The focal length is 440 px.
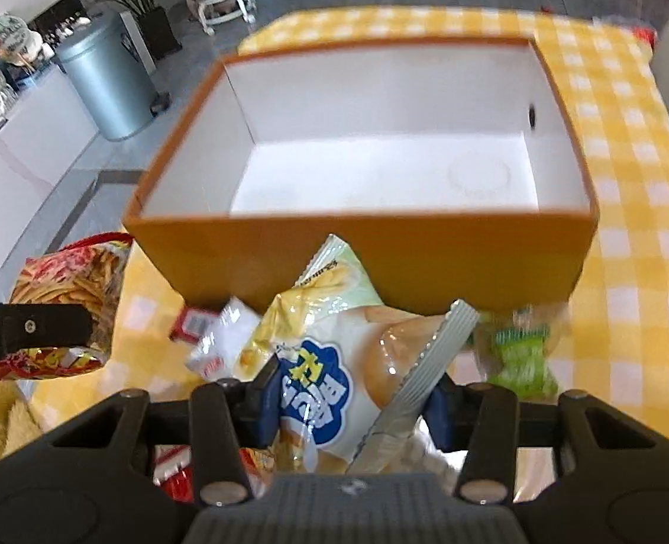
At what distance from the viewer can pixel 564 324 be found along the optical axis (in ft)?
0.938

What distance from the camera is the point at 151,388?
32.4 cm

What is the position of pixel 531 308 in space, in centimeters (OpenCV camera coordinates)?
(13.0, 2.5, 27.2)

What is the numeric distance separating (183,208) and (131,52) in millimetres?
1204

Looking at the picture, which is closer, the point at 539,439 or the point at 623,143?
the point at 539,439

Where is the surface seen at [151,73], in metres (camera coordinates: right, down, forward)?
(-0.774, -0.821, 1.615)

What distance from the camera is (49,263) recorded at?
19.2 centimetres

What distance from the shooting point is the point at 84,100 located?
49.09 inches

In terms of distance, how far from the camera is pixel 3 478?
0.050m

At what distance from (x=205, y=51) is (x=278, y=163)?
1503 millimetres

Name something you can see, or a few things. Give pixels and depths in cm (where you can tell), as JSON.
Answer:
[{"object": "orange box", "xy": [362, 253]}, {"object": "blue label", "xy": [327, 359], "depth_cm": 12.7}]

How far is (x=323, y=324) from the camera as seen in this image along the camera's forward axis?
5.41 inches

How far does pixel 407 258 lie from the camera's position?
0.836ft

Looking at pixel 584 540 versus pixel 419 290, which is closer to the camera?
pixel 584 540

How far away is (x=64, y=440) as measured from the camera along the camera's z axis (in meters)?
0.068

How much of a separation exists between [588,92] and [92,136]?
1.560 m

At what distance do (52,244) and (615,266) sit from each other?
1.329 metres

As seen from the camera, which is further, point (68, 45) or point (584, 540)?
point (68, 45)
